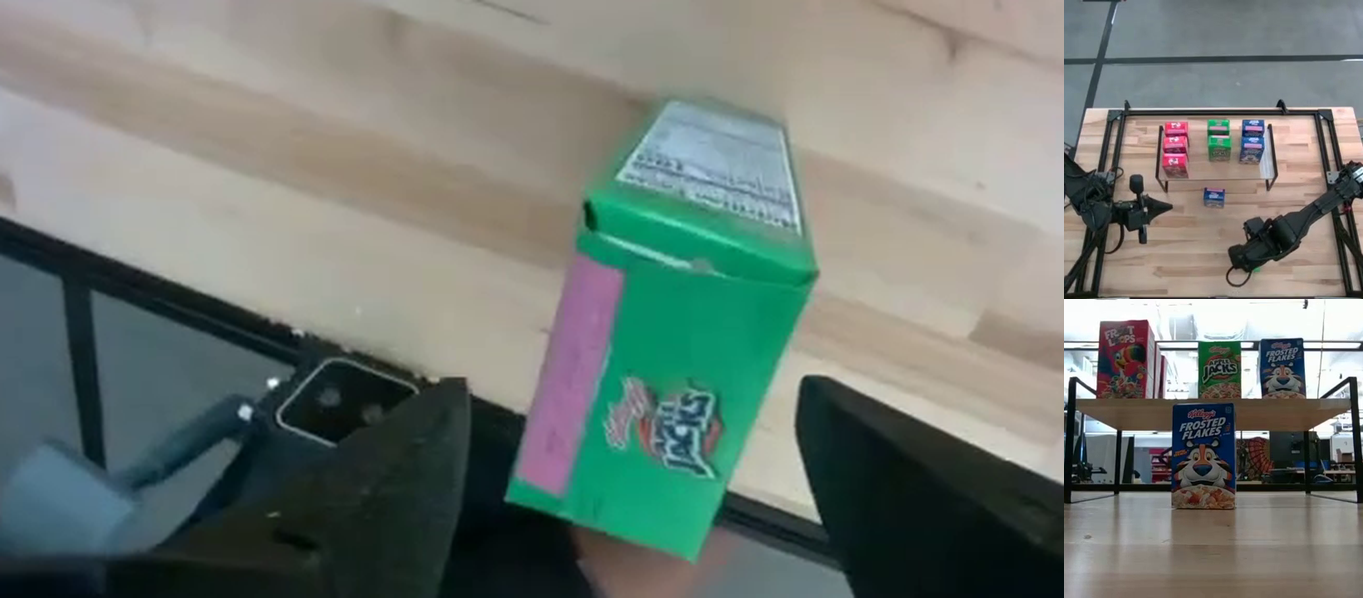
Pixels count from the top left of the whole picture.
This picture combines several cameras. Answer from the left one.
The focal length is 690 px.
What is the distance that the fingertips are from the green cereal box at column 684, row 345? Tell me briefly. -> Approximately 0.8 in.
